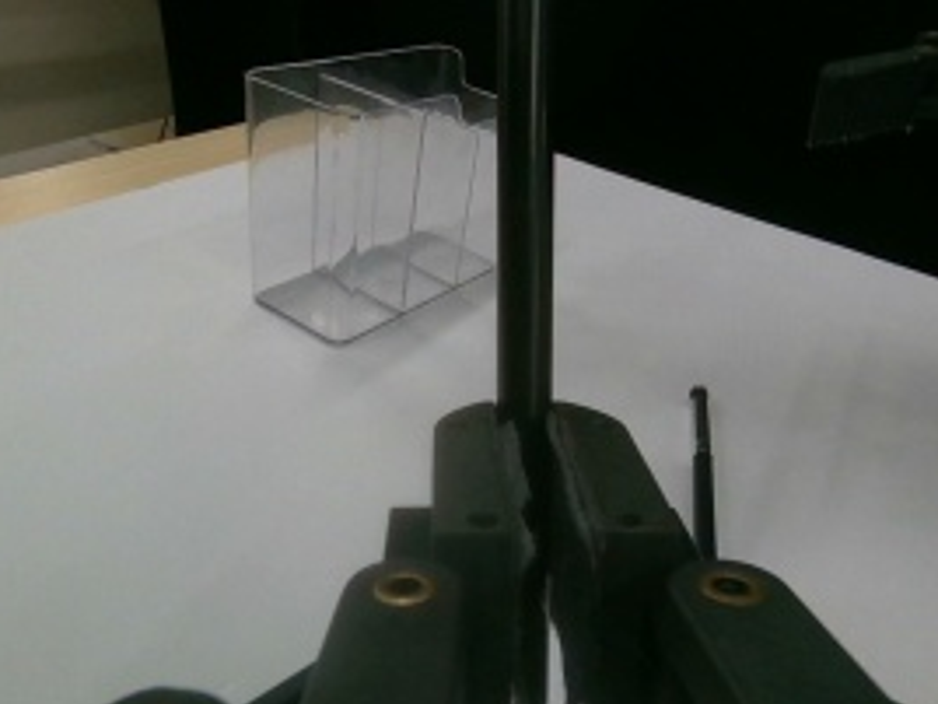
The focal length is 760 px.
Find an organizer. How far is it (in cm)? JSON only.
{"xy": [372, 127], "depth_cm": 28.1}
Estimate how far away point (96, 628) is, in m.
0.21
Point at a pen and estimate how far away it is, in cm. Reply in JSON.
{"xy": [694, 394], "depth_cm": 33.3}
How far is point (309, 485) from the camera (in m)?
0.26
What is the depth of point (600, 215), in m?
0.50
